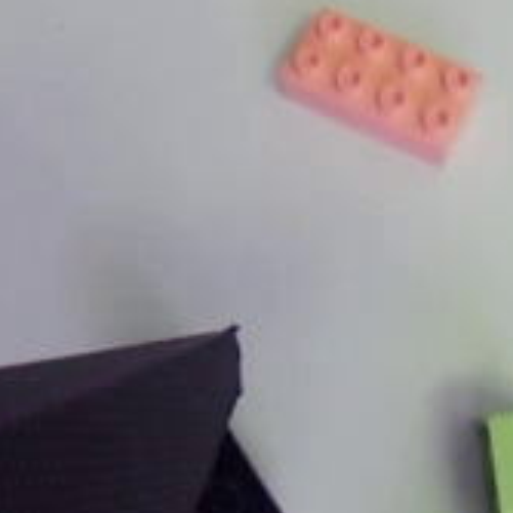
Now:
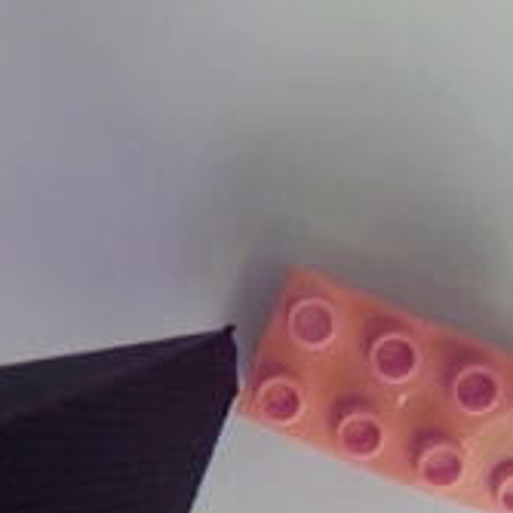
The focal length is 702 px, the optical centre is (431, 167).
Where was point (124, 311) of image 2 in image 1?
[215, 55]
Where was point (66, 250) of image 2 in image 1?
[185, 24]
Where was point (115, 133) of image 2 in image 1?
out of view
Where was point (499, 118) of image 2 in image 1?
out of view
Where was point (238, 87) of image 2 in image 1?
out of view
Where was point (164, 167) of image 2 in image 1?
out of view
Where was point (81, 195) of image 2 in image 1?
out of view
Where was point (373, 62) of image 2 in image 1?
out of view
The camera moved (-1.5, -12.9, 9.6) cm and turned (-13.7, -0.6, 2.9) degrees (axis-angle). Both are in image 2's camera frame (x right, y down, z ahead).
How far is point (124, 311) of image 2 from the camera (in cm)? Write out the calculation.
In image 1: (215, 55)
Lens distortion: too large to triangulate
Depth ~ 14.2 cm
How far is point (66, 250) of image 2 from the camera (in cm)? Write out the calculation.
In image 1: (185, 24)
Lens distortion: too large to triangulate
Depth ~ 14.3 cm
